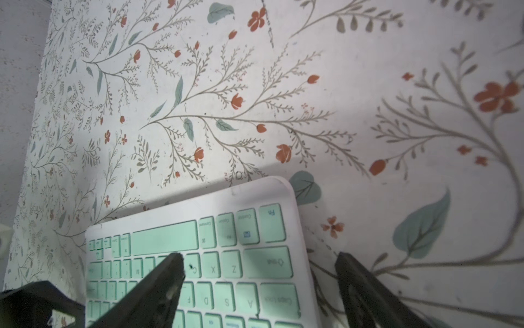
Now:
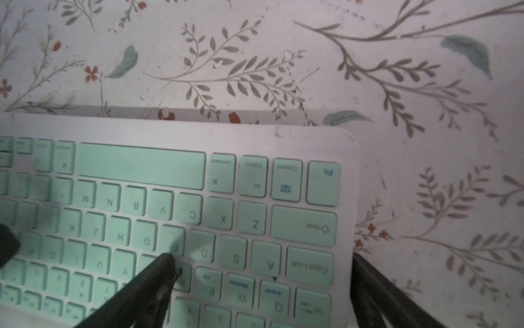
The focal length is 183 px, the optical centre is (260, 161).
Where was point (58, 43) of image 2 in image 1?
[133, 183]
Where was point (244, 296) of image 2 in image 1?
out of view
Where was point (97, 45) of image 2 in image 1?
[151, 194]
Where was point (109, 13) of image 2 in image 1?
[159, 173]
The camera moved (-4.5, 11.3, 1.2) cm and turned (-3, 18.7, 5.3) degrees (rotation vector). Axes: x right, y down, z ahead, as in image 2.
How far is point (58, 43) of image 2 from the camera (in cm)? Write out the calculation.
Match in image 1: (133, 183)
Lens distortion: small, but non-square pixels can throw off triangulation
Depth ~ 13.7 cm
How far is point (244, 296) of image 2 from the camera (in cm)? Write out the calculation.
Match in image 1: out of view, so can't triangulate
Depth ~ 9.6 cm
